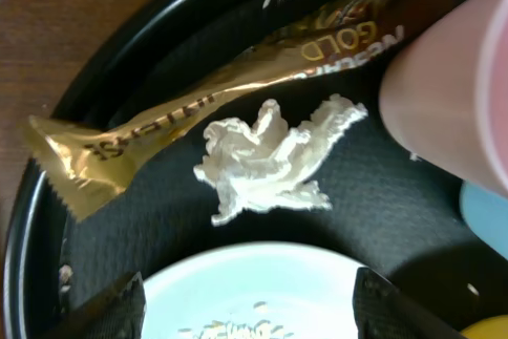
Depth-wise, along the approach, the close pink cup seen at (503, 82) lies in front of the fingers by 1.4 centimetres.
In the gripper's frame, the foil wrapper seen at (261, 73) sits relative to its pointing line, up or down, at 4.9 centimetres up.
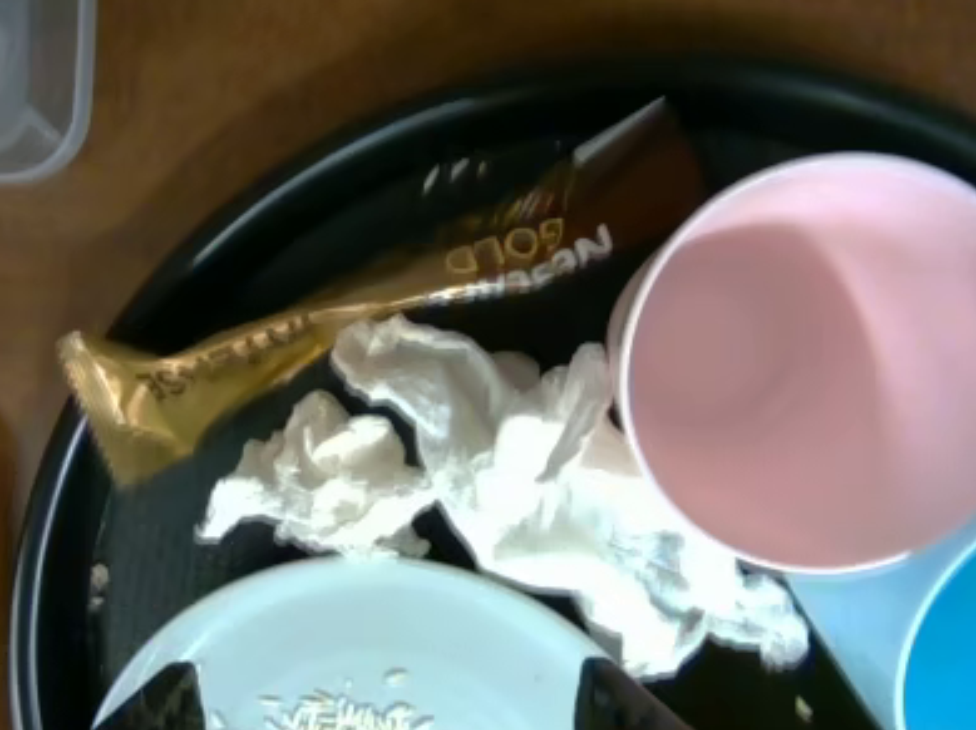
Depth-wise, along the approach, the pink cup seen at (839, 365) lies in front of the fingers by 11.6 centimetres.
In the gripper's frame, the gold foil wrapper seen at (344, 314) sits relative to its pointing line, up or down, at 0.6 centimetres up.
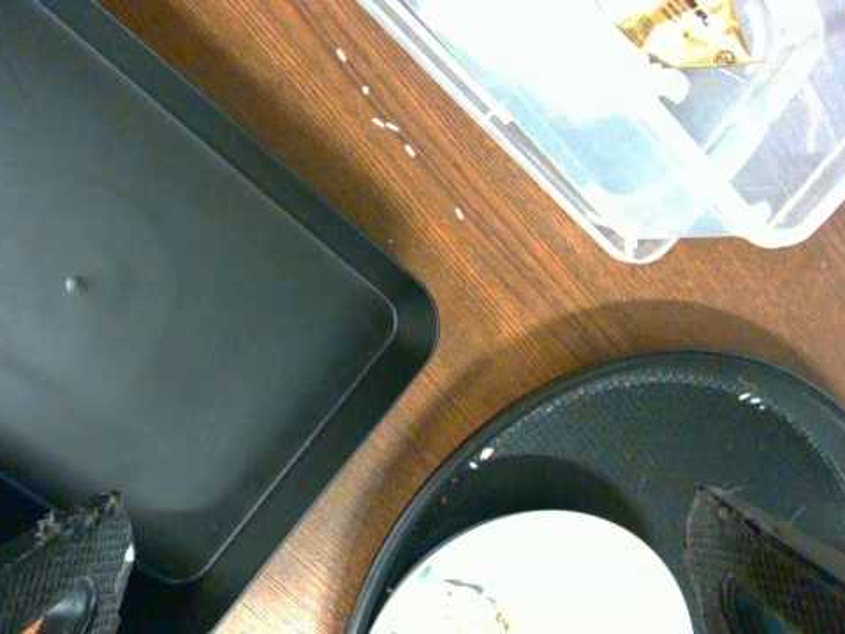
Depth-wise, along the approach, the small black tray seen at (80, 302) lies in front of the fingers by 15.4 centimetres.
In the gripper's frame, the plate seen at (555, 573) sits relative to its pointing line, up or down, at 17.9 centimetres down.
